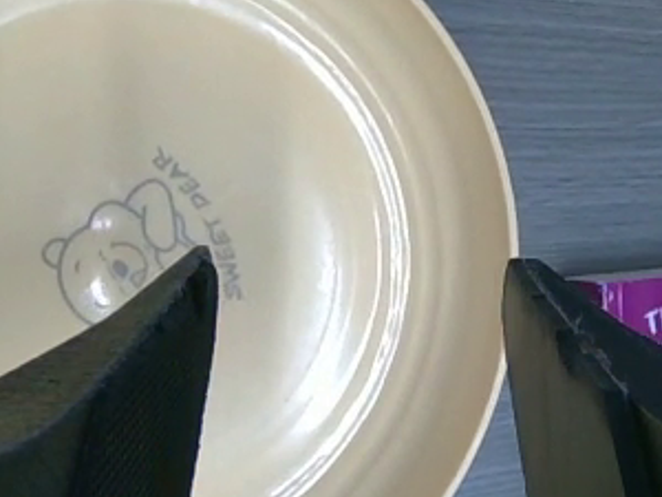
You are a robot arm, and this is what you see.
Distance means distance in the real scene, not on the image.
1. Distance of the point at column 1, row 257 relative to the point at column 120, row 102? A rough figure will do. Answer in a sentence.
The vector from the point at column 120, row 102 to the point at column 1, row 257 has a length of 5 centimetres.
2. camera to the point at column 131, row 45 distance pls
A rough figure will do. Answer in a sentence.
From the lens, the point at column 131, row 45 is about 22 centimetres away.
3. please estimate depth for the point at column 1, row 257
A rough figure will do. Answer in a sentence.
From the viewpoint of this photo, the point at column 1, row 257 is 22 centimetres away.
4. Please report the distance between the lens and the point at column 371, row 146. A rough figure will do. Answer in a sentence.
From the viewpoint of this photo, the point at column 371, row 146 is 25 centimetres away.
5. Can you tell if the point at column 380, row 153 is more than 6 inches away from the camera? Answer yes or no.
yes
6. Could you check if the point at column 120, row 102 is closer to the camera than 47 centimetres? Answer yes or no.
yes
